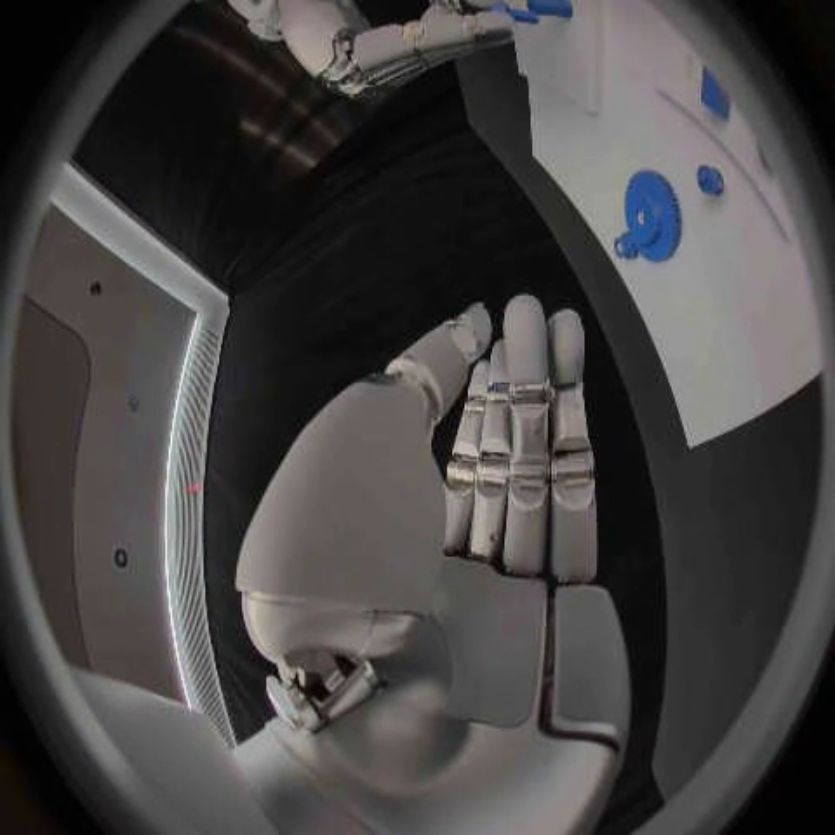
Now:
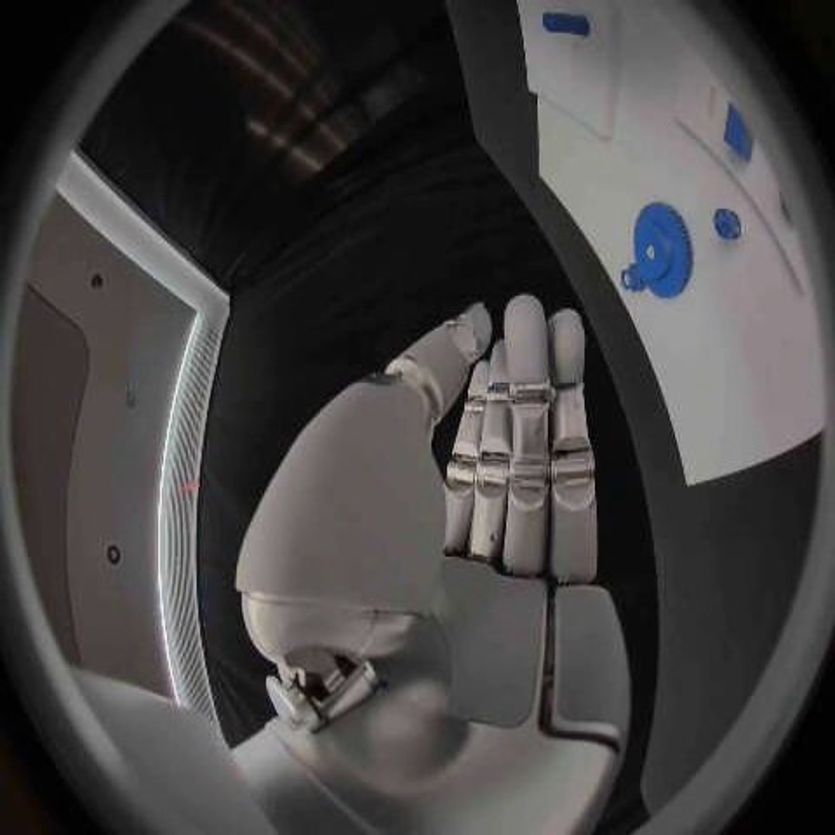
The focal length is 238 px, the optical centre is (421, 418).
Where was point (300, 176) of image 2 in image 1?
[294, 173]
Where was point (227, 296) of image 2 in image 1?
[226, 296]
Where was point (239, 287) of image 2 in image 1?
[238, 287]
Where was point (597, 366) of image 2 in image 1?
[596, 345]
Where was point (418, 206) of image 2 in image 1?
[414, 195]
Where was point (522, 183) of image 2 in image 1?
[516, 165]
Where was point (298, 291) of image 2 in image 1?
[297, 286]
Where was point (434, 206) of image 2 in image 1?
[430, 194]
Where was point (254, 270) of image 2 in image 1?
[253, 269]
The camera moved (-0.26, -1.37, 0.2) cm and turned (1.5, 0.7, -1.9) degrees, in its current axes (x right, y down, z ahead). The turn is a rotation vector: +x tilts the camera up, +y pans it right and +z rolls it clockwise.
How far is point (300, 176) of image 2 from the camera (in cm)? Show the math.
Match in image 1: (294, 173)
Lens distortion: too large to triangulate
Depth ≈ 89.4 cm
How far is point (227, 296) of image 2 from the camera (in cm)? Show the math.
Match in image 1: (226, 296)
Lens distortion: too large to triangulate
Depth ≈ 139.7 cm
